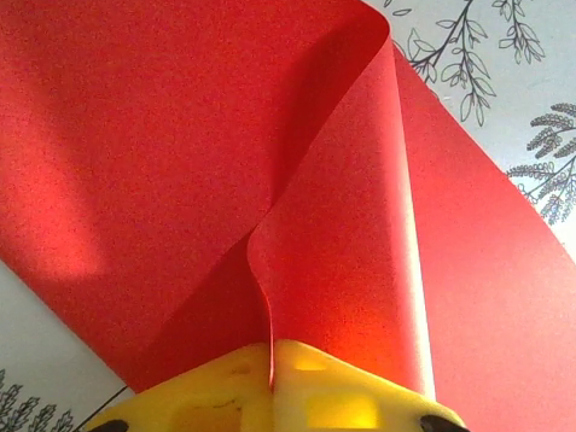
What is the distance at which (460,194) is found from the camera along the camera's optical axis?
0.118m

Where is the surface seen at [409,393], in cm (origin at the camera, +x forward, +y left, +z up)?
(7.2, -1.8, -2.6)

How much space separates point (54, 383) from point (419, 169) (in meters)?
0.090

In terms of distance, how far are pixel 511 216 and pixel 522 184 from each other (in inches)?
0.41

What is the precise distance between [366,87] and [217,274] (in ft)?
0.181

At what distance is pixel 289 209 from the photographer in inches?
4.01

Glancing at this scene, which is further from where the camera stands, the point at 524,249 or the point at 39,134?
the point at 524,249

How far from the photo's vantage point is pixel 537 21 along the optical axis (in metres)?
0.135

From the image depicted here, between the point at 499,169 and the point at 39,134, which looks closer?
the point at 39,134

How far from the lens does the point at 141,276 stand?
0.298ft

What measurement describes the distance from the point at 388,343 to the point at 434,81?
0.066 metres

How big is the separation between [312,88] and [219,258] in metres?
0.044

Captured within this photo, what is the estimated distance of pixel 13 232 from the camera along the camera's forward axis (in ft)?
0.276

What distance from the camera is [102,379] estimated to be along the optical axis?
88 mm

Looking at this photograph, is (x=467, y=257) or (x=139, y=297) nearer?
(x=139, y=297)

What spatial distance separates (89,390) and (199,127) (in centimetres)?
5.5

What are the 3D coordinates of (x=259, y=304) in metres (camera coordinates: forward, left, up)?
(0.097, 0.006, -0.018)

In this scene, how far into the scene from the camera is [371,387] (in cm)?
7.4

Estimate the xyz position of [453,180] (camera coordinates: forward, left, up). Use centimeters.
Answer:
(11.8, -4.1, 0.9)

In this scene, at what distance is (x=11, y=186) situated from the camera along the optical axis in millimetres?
84

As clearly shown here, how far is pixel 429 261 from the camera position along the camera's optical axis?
0.367 feet
